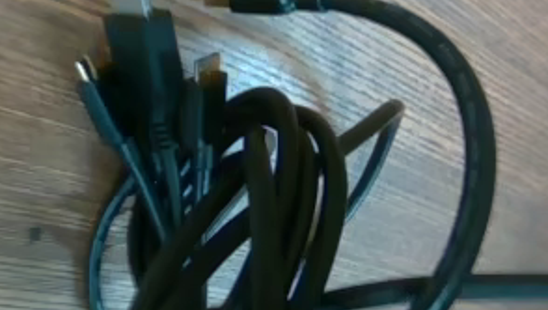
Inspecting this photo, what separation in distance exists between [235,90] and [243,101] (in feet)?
0.14

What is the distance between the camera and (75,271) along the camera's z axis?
0.20 metres

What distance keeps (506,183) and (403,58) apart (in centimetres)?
12.0

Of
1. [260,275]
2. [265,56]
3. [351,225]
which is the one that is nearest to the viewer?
[260,275]

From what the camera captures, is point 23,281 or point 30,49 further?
point 23,281

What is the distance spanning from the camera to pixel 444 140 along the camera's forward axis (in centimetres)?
29.4

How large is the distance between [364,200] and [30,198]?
151mm

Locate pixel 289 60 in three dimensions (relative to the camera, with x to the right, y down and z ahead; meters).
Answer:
(0.005, -0.033, 0.221)

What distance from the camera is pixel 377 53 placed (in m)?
0.25

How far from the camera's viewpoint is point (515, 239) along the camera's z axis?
372mm

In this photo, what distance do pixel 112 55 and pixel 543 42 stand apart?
21.7 centimetres

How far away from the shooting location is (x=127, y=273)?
8.47 inches

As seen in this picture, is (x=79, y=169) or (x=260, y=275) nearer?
(x=260, y=275)

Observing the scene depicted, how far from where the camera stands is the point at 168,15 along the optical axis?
0.530ft

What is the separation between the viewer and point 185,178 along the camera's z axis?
17.6 cm

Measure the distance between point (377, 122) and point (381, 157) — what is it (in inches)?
1.19

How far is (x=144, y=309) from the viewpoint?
13.7cm

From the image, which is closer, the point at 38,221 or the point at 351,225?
the point at 38,221

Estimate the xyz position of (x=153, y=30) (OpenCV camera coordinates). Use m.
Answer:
(-0.032, -0.033, 0.158)

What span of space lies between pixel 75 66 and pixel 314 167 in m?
0.08

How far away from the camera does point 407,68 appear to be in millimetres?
259

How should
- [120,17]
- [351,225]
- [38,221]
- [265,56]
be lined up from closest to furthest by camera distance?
1. [120,17]
2. [38,221]
3. [265,56]
4. [351,225]

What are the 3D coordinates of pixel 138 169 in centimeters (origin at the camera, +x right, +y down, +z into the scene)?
(-4.0, 0.4, 17.7)
